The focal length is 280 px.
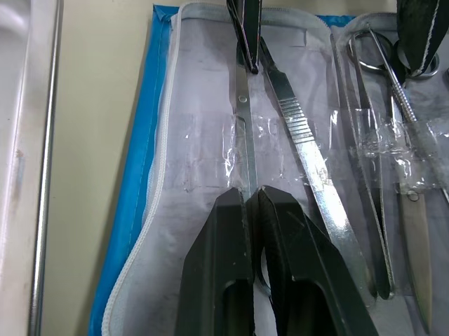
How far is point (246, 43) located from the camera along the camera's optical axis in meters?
0.12

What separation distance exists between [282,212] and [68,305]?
8.2cm

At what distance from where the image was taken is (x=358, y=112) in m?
0.12

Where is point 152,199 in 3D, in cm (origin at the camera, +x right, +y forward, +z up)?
(-2.6, 10.1, -1.2)

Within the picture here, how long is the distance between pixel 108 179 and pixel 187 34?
79 mm

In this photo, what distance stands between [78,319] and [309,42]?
0.15 metres

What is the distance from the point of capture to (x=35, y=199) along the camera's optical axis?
0.08 m

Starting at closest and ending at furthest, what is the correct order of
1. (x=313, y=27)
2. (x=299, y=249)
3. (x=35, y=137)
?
1. (x=299, y=249)
2. (x=35, y=137)
3. (x=313, y=27)

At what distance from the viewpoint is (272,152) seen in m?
0.11

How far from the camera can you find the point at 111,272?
92 millimetres

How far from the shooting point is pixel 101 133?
124 mm

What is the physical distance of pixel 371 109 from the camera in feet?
0.38

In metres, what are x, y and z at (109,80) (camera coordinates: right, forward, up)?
(-0.055, 0.134, 0.043)

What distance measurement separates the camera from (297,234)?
0.07 meters

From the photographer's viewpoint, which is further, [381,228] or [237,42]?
[237,42]

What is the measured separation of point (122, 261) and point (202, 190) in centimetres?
3.6

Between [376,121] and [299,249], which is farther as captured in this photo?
[376,121]
